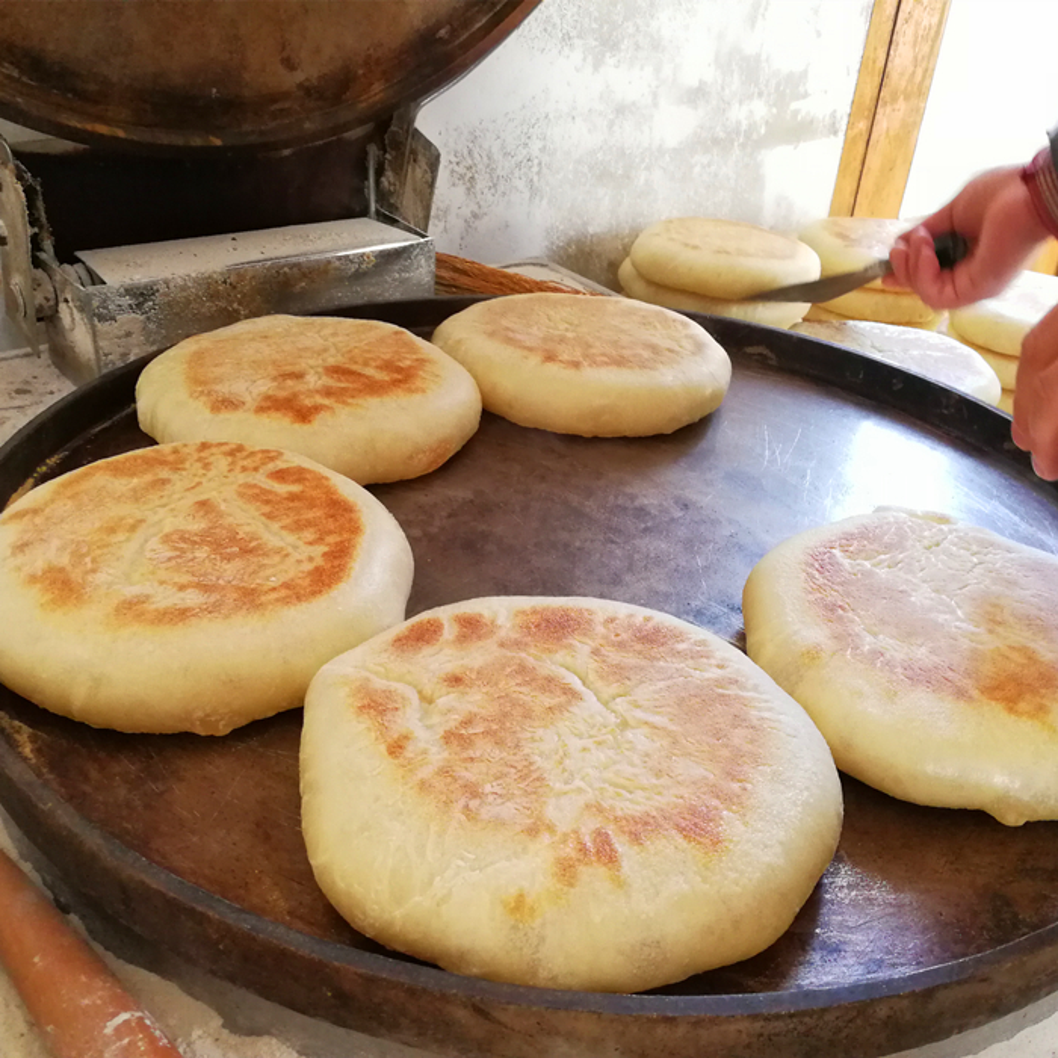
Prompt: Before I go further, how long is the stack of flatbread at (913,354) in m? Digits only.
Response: 0.20

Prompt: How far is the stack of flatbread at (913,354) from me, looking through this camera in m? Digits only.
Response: 1.41

